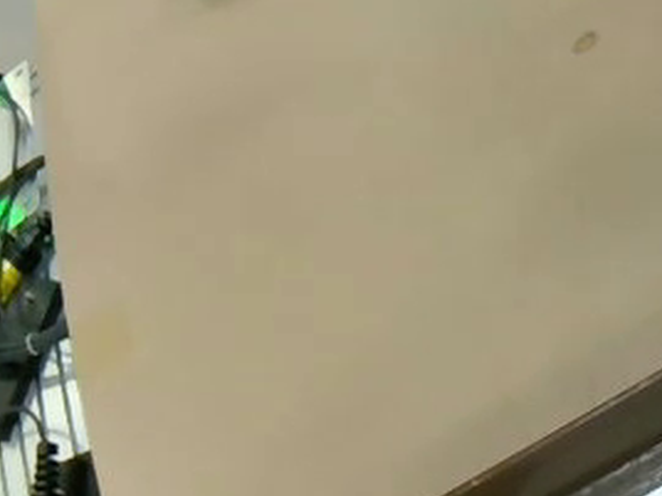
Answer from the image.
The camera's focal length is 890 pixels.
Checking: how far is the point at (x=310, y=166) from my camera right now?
513 mm
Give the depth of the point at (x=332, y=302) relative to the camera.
464 mm
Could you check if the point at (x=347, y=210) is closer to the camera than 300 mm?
nope
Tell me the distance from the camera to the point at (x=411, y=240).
456 mm
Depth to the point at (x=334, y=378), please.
442 mm
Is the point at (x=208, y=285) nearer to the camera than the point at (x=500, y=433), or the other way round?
the point at (x=500, y=433)
